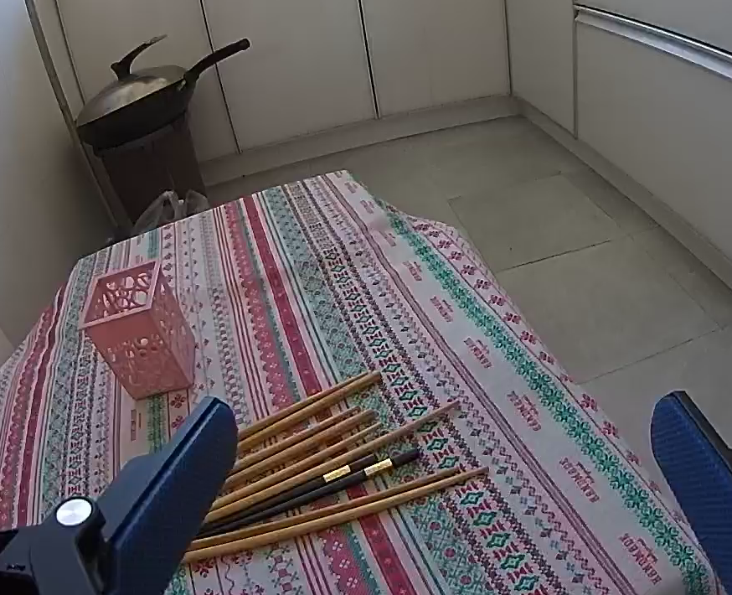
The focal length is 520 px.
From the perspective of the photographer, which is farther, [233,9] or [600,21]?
[233,9]

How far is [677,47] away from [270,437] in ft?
2.588

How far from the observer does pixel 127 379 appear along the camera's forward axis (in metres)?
0.445

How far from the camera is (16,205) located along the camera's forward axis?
854 mm

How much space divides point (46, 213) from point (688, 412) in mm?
1196

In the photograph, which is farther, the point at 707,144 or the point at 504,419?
the point at 707,144

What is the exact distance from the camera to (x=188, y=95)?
3.496ft

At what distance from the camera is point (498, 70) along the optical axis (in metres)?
1.348

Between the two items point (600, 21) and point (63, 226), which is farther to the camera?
point (63, 226)

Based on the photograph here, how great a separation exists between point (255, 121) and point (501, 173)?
67.6cm

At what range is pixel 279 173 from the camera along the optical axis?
141.0 centimetres

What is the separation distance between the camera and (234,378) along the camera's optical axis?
46.4 cm

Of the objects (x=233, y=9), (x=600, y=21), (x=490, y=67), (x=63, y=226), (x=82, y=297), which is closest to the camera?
(x=82, y=297)

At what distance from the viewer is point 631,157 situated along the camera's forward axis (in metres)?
0.887

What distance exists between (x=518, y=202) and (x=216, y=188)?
841 mm

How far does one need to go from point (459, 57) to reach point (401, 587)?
53.05 inches

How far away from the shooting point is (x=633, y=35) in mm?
734

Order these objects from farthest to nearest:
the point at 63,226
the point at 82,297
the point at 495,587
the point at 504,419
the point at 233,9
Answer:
the point at 233,9 → the point at 63,226 → the point at 82,297 → the point at 504,419 → the point at 495,587

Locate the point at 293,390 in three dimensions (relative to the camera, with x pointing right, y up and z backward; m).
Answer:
(-0.063, -0.079, -0.434)

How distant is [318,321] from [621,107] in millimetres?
751

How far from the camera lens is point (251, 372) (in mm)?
462

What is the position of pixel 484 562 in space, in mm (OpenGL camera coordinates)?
(68, -167, -286)

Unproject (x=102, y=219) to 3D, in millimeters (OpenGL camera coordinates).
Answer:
(-721, 195, -1259)
